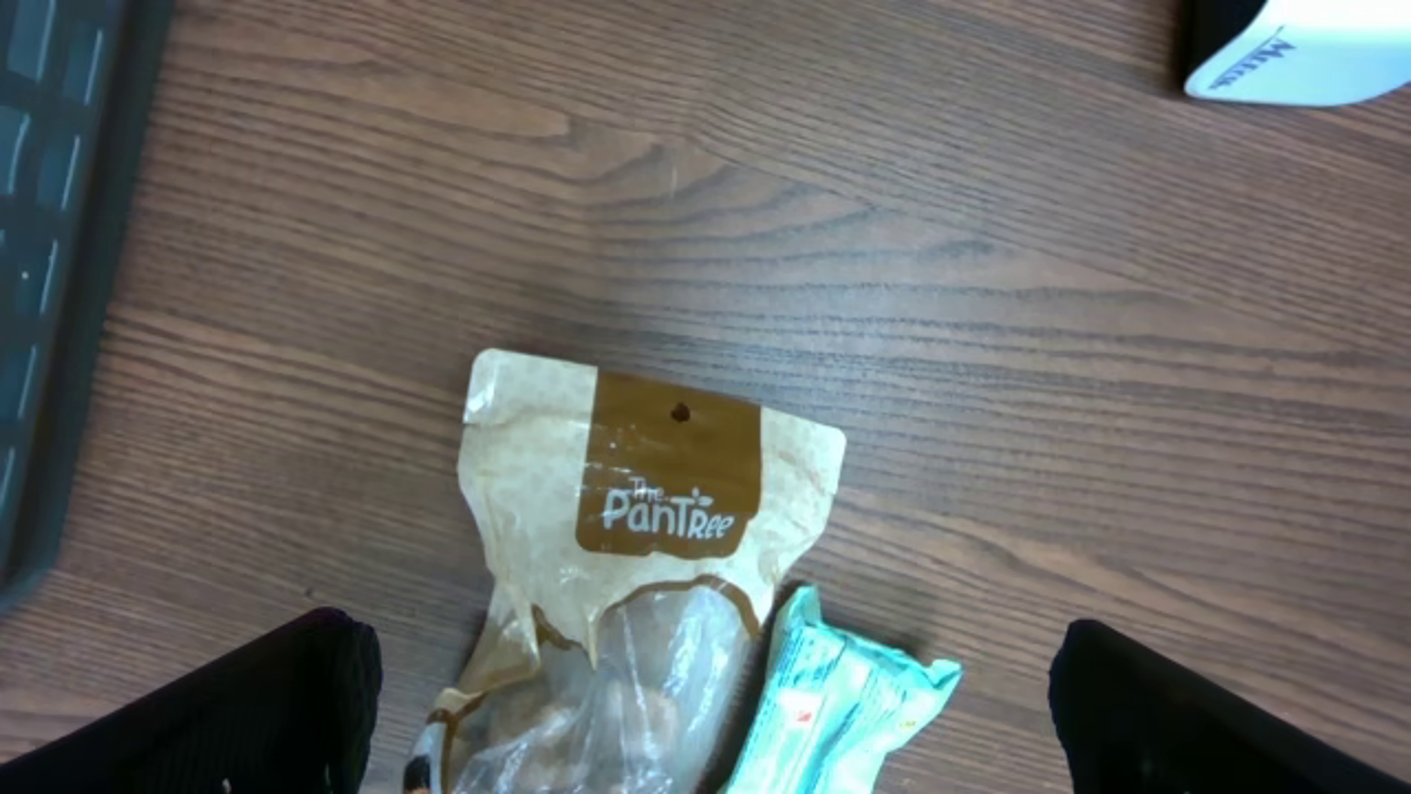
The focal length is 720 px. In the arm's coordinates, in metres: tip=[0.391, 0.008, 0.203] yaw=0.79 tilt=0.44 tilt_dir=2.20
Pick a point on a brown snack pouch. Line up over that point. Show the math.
Brown snack pouch: at (649, 486)
Going straight down, the gripper lands at: (671, 485)
Error right in the image ≈ -0.008 m
Error up in the image ≈ -0.001 m
Image right, in the arm's axes = (cos(yaw), sin(yaw)) = (cos(0.79), sin(0.79)) = (0.704, 0.710)
Image up, in the arm's axes = (-sin(yaw), cos(yaw)) = (-0.710, 0.704)
Move = error right × image right + error up × image up = -0.008 × (0.704, 0.710) + (-0.001) × (-0.710, 0.704) = (-0.005, -0.006) m
Goal = tip + move = (0.391, 0.008) + (-0.005, -0.006) = (0.386, 0.002) m
Length of the move = √((-0.005)² + (-0.006)²) = 0.008 m
Lined up before moving (within 0.02 m)? 0.008 < 0.02, so yes
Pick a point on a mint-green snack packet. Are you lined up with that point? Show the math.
Mint-green snack packet: at (854, 695)
Going straight down, the gripper lands at: (671, 485)
Error right in the image ≈ 0.071 m
Error up in the image ≈ -0.083 m
Image right, in the arm's axes = (cos(yaw), sin(yaw)) = (cos(0.79), sin(0.79)) = (0.704, 0.710)
Image up, in the arm's axes = (-sin(yaw), cos(yaw)) = (-0.710, 0.704)
Move = error right × image right + error up × image up = 0.071 × (0.704, 0.710) + (-0.083) × (-0.710, 0.704) = (0.109, -0.008) m
Goal = tip + move = (0.391, 0.008) + (0.109, -0.008) = (0.500, 0.000) m
Length of the move = √(0.109² + (-0.008)²) = 0.109 m
Lined up (within 0.02 m)? 0.109 ≥ 0.02, so no
